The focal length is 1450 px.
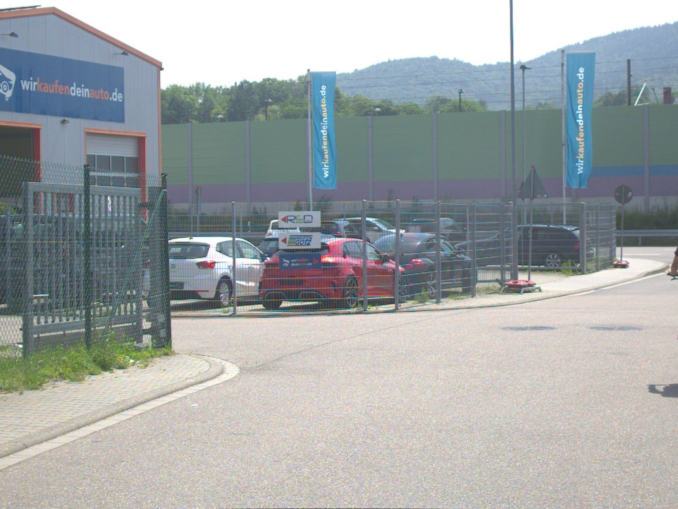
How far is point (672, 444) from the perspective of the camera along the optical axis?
1031 centimetres

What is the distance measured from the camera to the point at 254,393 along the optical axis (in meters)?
13.0

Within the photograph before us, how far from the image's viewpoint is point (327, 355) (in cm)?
1691

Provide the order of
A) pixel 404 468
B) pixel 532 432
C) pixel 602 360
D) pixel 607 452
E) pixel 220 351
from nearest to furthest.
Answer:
pixel 404 468, pixel 607 452, pixel 532 432, pixel 602 360, pixel 220 351

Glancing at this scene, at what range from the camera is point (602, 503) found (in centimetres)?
812

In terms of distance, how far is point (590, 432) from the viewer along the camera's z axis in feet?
35.6

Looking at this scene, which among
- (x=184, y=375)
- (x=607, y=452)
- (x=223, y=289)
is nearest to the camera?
(x=607, y=452)

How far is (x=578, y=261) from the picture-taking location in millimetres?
43812

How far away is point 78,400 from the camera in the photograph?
39.1 feet

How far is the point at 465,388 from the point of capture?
13.6m

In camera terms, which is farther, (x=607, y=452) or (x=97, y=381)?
(x=97, y=381)

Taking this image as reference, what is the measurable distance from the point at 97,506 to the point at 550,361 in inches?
367

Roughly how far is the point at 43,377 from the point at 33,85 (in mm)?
36697

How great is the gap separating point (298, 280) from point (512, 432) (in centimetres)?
1749

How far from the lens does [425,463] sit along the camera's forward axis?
929cm

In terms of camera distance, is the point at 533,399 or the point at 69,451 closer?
the point at 69,451

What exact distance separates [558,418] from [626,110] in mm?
64045

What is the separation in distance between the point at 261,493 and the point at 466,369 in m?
7.44

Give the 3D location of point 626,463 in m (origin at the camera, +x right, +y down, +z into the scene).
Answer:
(1.88, 1.35, 9.49)

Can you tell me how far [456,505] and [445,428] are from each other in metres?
3.04

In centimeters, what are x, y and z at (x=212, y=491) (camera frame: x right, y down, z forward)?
(-71, 133, 823)

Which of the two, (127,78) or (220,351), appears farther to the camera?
(127,78)

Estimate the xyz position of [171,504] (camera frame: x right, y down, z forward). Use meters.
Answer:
(-0.90, 1.34, 7.86)
